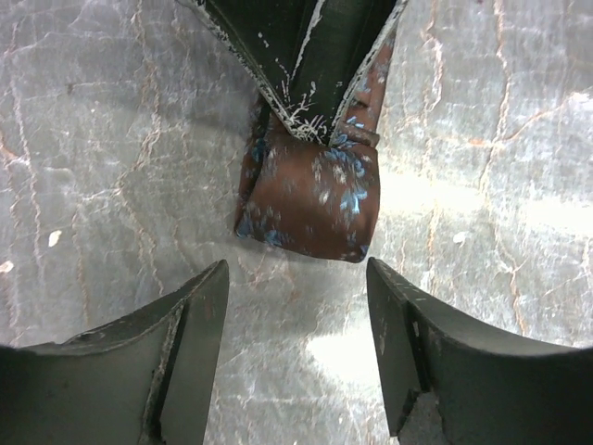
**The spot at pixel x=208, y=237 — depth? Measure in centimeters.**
Roughly 18.0 cm.

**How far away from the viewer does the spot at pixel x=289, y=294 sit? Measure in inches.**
The camera is 7.2 in from the spot at pixel x=289, y=294.

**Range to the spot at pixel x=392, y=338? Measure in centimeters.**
Estimated at 10.9 cm.

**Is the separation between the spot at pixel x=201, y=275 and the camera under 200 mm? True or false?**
true

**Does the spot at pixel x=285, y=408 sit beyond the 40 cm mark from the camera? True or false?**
false

